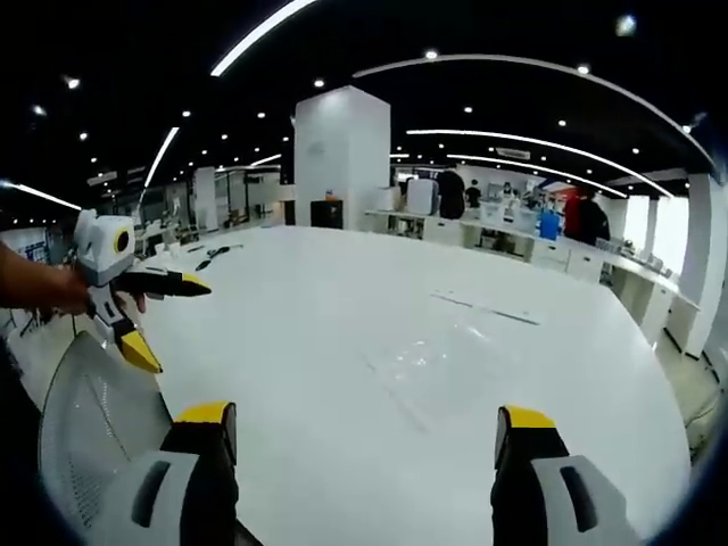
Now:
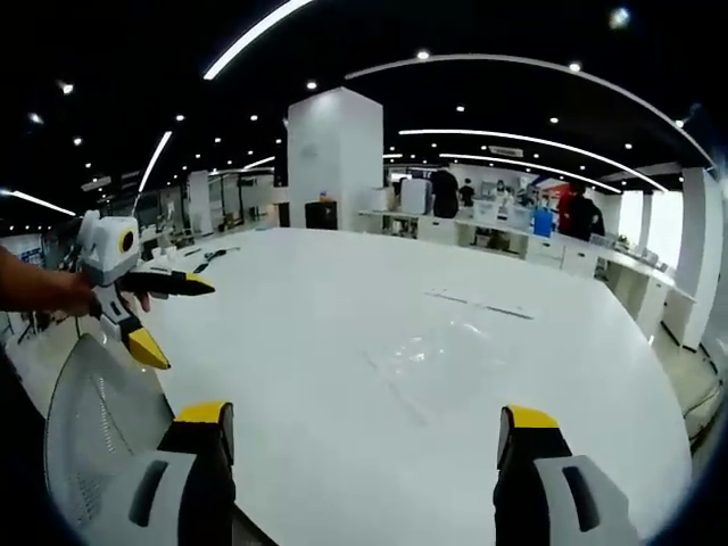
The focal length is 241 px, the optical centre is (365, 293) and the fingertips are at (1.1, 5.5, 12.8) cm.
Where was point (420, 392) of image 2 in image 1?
[421, 398]
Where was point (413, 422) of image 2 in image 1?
[412, 427]
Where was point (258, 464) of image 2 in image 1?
[259, 464]
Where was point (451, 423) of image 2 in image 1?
[450, 430]
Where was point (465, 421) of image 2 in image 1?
[465, 428]
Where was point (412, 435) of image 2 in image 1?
[410, 441]
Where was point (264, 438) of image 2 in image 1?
[263, 440]
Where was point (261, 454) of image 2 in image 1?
[260, 454]
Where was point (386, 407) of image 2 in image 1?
[385, 412]
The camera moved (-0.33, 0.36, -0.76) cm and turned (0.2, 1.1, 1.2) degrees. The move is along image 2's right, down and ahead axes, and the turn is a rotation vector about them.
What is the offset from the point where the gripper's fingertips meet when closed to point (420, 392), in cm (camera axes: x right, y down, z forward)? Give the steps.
In image 1: (421, 398)
Lens distortion: small
Without the rotation = (421, 398) rotated by (-0.2, -1.1, -1.2) degrees = (418, 397)
Parallax in y = 397 − 392 = 5 px, too small to triangulate
Depth ≈ 29.7 cm
Right of the camera ≈ 7.3 cm
Down from the camera ≈ 13.3 cm
Offset = (right, down, depth) − fingertips = (7.3, 13.3, 29.7) − (1.1, 5.5, 12.8) = (6.2, 7.8, 16.9) cm
Would closing now pinch that exact spot? no
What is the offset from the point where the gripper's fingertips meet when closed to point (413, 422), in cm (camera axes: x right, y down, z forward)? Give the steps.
In image 1: (412, 427)
Lens distortion: too large to triangulate
Depth ≈ 25.3 cm
Right of the camera ≈ 5.6 cm
Down from the camera ≈ 15.4 cm
Offset = (right, down, depth) − fingertips = (5.6, 15.4, 25.3) − (1.1, 5.5, 12.8) = (4.5, 9.9, 12.5) cm
Would closing now pinch that exact spot? no
